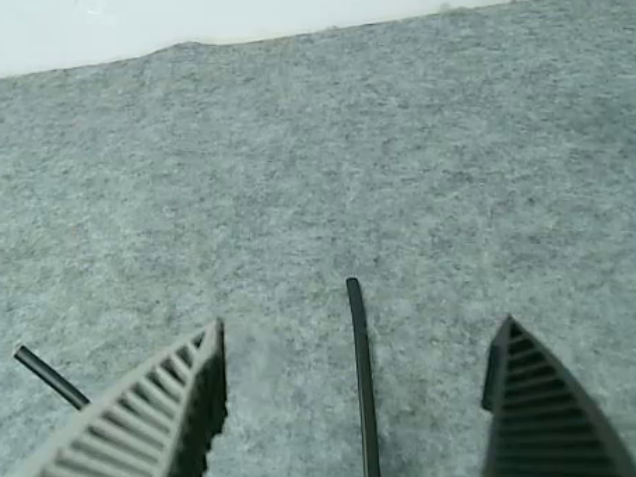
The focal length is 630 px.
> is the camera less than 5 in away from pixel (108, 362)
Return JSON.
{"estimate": false}
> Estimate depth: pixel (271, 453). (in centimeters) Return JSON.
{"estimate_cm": 22.8}
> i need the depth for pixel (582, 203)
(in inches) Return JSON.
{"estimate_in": 11.7}
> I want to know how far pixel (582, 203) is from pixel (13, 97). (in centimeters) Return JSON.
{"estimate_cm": 37.3}
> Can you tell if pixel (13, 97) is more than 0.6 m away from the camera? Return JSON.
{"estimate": false}
